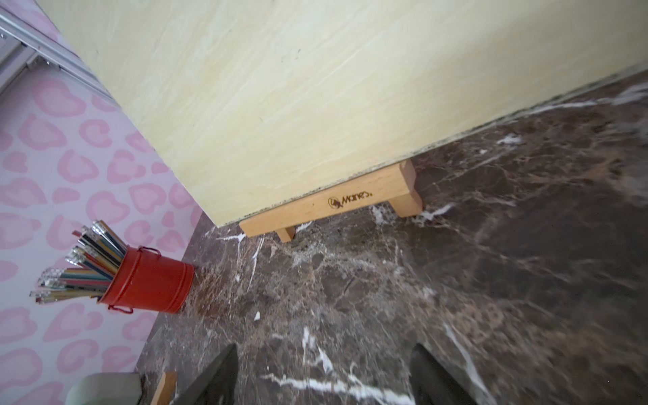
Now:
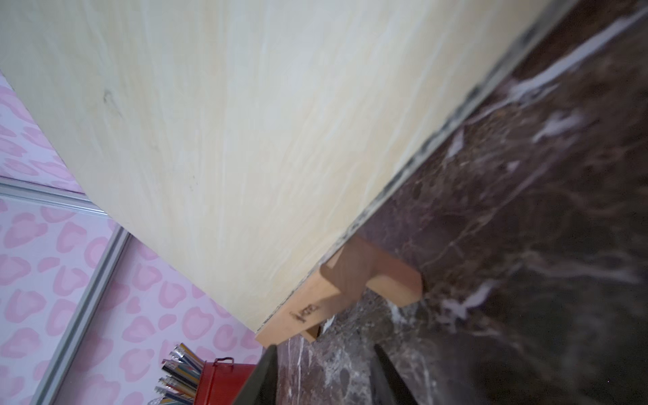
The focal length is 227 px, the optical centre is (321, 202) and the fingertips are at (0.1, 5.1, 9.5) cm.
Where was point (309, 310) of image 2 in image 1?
[357, 197]
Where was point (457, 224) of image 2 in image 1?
[440, 174]
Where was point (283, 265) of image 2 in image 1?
[332, 161]
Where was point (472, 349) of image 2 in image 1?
[431, 233]
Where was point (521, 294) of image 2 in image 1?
[466, 209]
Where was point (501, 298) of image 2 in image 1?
[455, 210]
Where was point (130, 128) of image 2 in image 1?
out of view
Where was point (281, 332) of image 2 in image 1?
[294, 217]
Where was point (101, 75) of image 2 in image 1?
out of view
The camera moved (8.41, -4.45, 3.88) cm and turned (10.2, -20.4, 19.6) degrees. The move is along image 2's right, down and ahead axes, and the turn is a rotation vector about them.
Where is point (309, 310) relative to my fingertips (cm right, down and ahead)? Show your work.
Same point in image 1: (357, 197)
Lens distortion: small
With the camera's turn undone = (357, 197) rotated by (-10.2, 20.4, -19.6) degrees = (451, 211)
Disparity in x = 451 - 309 = 142 px
Pixels from centre = 451 - 321 = 130 px
Depth = (focal length * move right - pixels from centre * move ahead) / disparity = (227 * 8.41 - 130 * 3.88) / 142 = (1909.07 - 504.4) / 142 = 1404.67 / 142 = 9.9 cm
Right of the camera ≈ -0.5 cm
Down from the camera ≈ 4.4 cm
Offset = (right, down, depth) - fingertips = (-0.5, 4.4, 9.9) - (0.1, 5.1, 9.5) = (-0.6, -0.7, 0.4) cm
Would closing now pinch that exact spot? maybe
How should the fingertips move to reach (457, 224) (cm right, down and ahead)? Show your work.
Same point in image 1: (440, 174)
Lens distortion: small
With the camera's turn undone = (440, 174) rotated by (-10.2, 20.4, -19.6) degrees = (550, 147)
Disparity in x = 550 - 457 = 93 px
Pixels from centre = 550 - 321 = 229 px
Depth = (focal length * move right - pixels from centre * move ahead) / disparity = (227 * 8.41 - 229 * 3.88) / 93 = (1909.07 - 888.52) / 93 = 1020.55 / 93 = 11.0 cm
Right of the camera = (x - centre x) * depth / focal length = (457 - 321) * 11.0 / 227 = 6.6 cm
Down from the camera = (y - centre y) * depth / focal length = (224 - 202) * 11.0 / 227 = 1.1 cm
Offset = (right, down, depth) - fingertips = (6.6, 1.1, 11.0) - (0.1, 5.1, 9.5) = (6.5, -4.0, 1.5) cm
Would closing now pinch that exact spot? no
